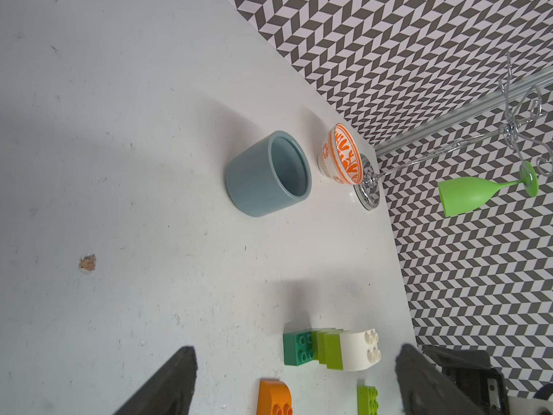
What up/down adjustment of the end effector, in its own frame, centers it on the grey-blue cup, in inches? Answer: 0.2 in up
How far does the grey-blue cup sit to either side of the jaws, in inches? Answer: 0.6 in left
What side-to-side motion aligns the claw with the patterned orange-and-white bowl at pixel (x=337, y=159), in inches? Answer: 3.8 in right
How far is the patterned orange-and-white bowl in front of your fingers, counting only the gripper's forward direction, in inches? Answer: 14.5 in
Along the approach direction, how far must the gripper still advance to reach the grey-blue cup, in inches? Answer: 6.9 in
